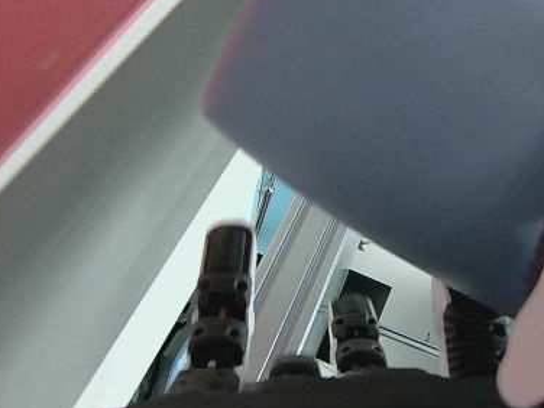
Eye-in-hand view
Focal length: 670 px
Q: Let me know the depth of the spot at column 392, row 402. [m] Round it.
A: 0.09
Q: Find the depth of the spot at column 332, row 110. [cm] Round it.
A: 12
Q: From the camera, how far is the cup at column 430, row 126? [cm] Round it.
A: 11
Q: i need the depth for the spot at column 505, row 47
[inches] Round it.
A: 4
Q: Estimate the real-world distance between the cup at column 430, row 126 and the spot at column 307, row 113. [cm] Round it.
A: 2
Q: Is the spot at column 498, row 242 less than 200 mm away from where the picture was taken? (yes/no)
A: Yes.
